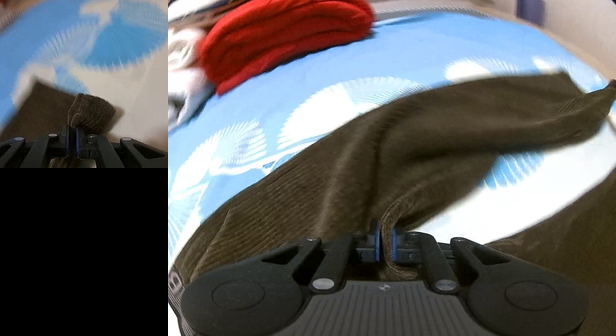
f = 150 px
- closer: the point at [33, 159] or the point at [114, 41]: point at [33, 159]
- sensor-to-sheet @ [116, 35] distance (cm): 32.4
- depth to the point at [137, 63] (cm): 25.4
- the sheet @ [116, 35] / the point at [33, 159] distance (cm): 31.1
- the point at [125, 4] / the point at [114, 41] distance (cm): 16.9
